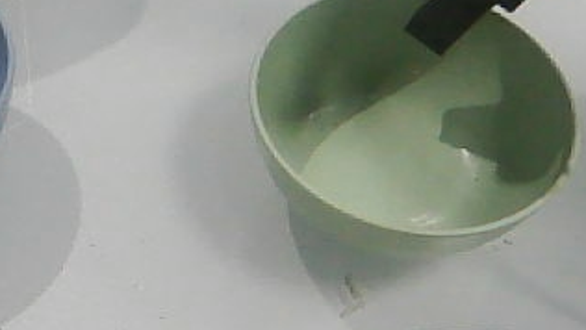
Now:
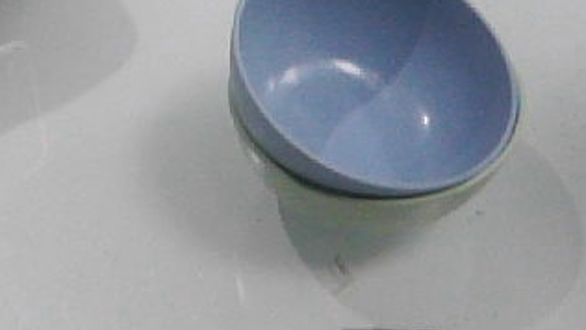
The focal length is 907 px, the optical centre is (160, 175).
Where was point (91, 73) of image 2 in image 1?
[91, 38]
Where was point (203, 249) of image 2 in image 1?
[200, 252]
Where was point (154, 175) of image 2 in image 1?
[153, 162]
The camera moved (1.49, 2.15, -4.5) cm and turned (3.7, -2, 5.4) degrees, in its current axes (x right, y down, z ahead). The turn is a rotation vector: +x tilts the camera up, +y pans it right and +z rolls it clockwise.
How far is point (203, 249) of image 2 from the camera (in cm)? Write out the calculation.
In image 1: (200, 252)
Lens distortion: small
Without the rotation = (200, 252) rotated by (-3.7, 2, -5.4) degrees = (242, 306)
Disparity in y = 306 - 249 = 57 px
Pixels from centre = 306 - 175 = 131 px
Depth = (focal length * move down - pixels from centre * move ahead) / disparity = (907 * 2.15 - 131 * (-4.5)) / 57 = (1950.05 - (-589.5)) / 57 = 2539.55 / 57 = 44.6 cm
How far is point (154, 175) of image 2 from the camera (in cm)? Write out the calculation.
In image 1: (153, 162)
Lens distortion: small
Without the rotation = (153, 162) rotated by (-3.7, 2, -5.4) degrees = (186, 220)
Disparity in y = 220 - 175 = 45 px
Pixels from centre = 220 - 175 = 45 px
Depth = (focal length * move down - pixels from centre * move ahead) / disparity = (907 * 2.15 - 45 * (-4.5)) / 45 = (1950.05 - (-202.5)) / 45 = 2152.55 / 45 = 47.8 cm
